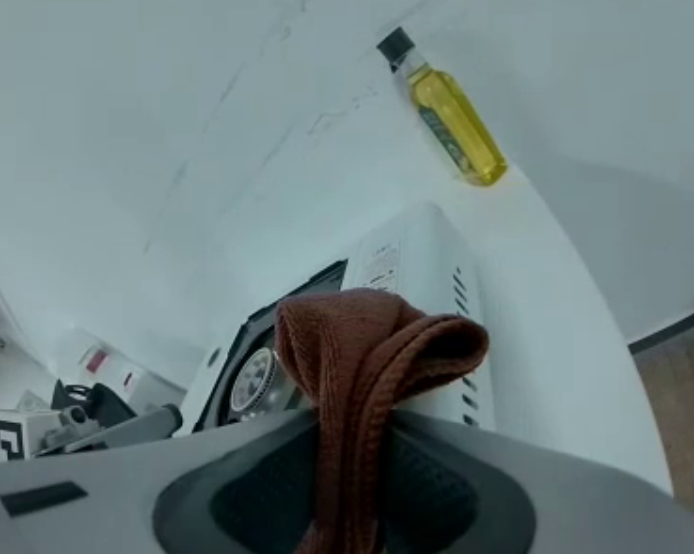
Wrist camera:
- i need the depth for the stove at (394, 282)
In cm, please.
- 18.8 cm.
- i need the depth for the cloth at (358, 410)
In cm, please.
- 9.2 cm.
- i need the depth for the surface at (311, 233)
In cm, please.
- 51.2 cm.
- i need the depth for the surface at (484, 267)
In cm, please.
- 25.2 cm.
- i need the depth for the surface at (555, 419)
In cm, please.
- 13.4 cm.
